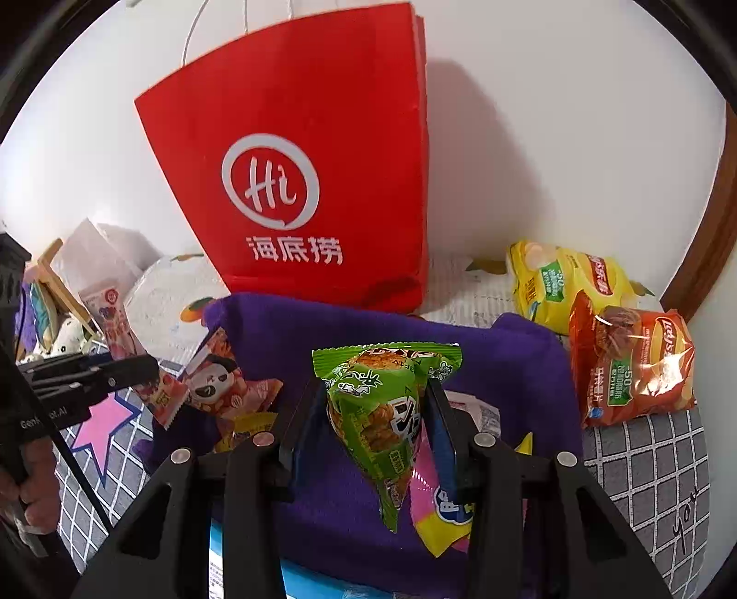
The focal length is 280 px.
**Need depth of the surface at [242, 390] from the camera. (Unit: cm) A rough figure will do. Just the number.**
20

**Please report the distance between the lens and the surface at [361, 502]. (Unit: cm) A rough figure will do. Just the number.**
17

**What depth does the camera see the surface at [323, 466] at in cm? A rough figure will do. Just the number.**
19

**How far into the scene is the surface at [447, 81], counting from the camera in cm? A rough figure will do. Just the number.**
19

